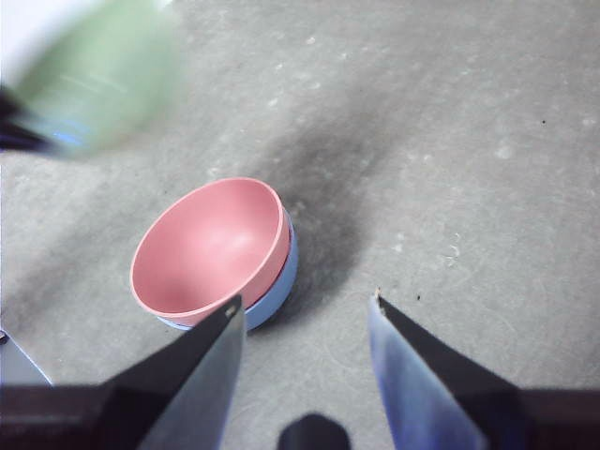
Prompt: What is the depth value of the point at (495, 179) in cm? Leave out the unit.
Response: 42.8

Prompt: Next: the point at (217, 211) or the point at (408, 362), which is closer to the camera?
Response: point at (408, 362)

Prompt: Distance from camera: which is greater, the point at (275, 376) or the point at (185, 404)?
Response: point at (275, 376)

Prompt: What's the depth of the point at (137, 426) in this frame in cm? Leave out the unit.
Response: 6.4

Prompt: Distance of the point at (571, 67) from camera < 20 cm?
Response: no

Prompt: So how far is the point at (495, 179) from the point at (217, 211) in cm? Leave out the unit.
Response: 28.5

